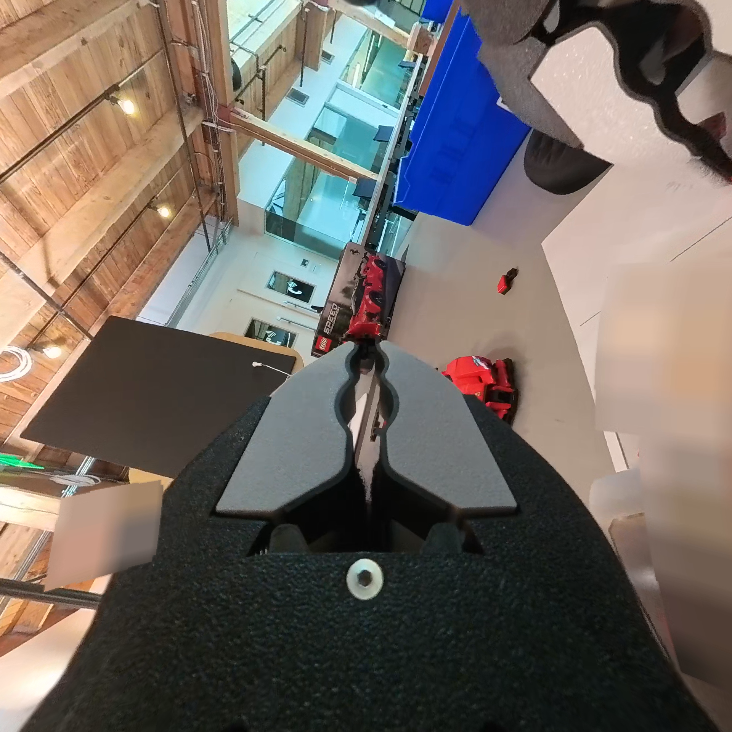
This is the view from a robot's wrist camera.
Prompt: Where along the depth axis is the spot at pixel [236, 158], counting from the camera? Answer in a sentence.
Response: The camera depth at the spot at pixel [236, 158] is 465.3 cm.

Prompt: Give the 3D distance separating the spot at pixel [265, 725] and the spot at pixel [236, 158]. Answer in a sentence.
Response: The spot at pixel [236, 158] lies at a distance from the spot at pixel [265, 725] of about 593.7 cm.

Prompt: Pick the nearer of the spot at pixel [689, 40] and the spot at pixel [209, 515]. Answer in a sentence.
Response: Comparing how far the spot at pixel [689, 40] and the spot at pixel [209, 515] are from the camera, the nearer is the spot at pixel [209, 515].

